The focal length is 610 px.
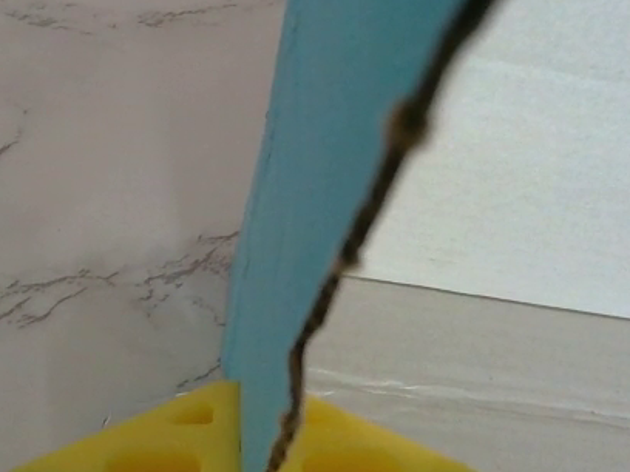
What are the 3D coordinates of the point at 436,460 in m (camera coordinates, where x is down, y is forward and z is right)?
(0.025, 0.070, 0.013)

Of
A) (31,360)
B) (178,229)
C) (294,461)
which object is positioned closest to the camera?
(294,461)

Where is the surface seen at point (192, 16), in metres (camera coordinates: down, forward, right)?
(-0.064, 0.173, -0.036)

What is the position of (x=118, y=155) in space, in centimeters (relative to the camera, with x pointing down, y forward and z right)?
(-1.9, 14.0, -4.7)

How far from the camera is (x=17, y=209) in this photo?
0.126 meters

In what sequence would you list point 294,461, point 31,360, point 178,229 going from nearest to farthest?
1. point 294,461
2. point 31,360
3. point 178,229

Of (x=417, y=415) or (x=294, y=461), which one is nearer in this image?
(x=294, y=461)

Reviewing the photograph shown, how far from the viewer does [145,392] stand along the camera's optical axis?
11.3 centimetres

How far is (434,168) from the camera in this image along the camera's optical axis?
0.406ft

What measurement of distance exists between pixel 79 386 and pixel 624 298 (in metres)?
0.121

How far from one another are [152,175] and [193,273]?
0.091 ft

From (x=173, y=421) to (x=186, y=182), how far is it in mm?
76

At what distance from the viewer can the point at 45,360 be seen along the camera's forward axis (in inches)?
4.37

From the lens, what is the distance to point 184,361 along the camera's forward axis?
4.67 inches

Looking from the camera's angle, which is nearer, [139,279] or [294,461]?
[294,461]

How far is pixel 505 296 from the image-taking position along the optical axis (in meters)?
0.144

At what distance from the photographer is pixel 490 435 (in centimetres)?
12.8

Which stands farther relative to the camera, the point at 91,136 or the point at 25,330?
the point at 91,136

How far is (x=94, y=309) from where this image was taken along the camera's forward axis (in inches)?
4.68

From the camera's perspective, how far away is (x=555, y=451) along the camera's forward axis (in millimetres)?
130

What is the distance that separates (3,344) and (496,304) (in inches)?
4.19

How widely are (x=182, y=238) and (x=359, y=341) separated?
0.044 meters

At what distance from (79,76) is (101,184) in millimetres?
35
